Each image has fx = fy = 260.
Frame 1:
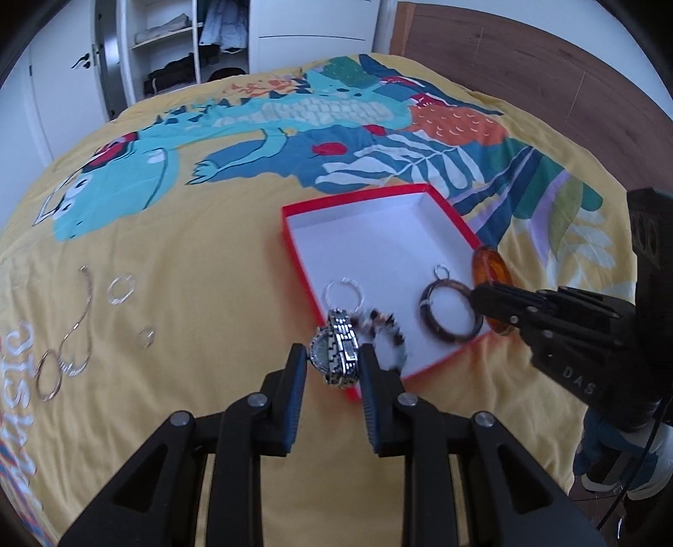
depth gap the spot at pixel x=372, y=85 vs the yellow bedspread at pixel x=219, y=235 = 35.9 cm
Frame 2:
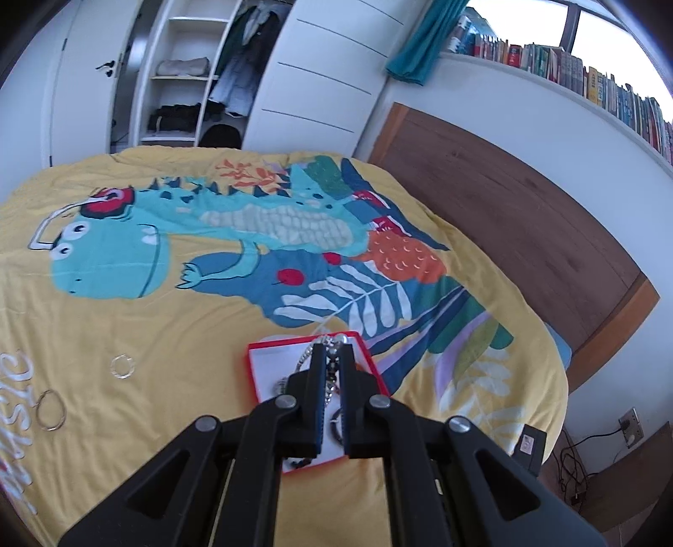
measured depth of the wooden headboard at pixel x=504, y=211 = 79.7 cm
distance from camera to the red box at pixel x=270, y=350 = 40.8 cm
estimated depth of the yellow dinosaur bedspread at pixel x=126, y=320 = 34.1 cm
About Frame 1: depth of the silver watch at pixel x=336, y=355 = 11.4 cm
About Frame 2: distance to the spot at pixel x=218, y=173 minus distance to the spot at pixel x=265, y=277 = 28.2 cm
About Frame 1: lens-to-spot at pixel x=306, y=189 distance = 33.9 cm
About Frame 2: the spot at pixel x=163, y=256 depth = 47.3 cm
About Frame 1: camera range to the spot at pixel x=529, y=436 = 17.7 cm
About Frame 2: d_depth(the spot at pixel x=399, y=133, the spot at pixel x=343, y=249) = 51.2 cm
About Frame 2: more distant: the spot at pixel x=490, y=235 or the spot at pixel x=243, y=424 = the spot at pixel x=490, y=235
